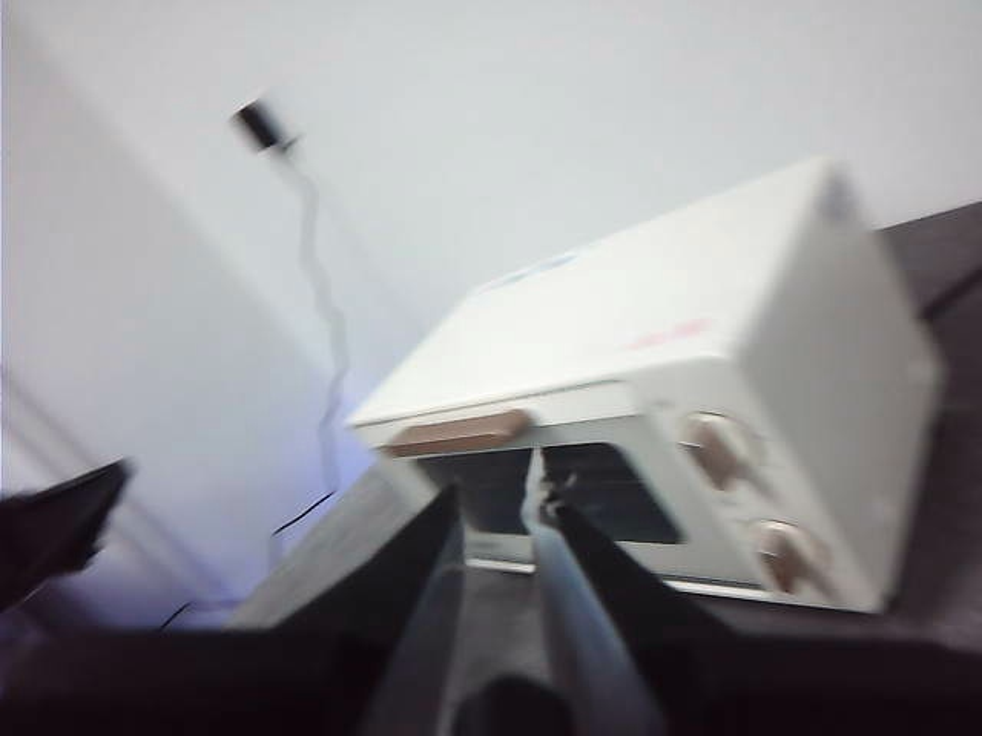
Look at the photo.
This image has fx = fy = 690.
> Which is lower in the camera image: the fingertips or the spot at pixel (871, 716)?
The spot at pixel (871, 716).
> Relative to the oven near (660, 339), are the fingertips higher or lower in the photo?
Lower.
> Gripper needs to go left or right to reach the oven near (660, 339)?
Right.
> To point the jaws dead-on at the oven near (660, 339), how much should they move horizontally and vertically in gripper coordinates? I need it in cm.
Right by 7.9 cm, down by 4.0 cm.
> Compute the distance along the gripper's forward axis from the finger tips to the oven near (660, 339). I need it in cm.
21.1 cm.
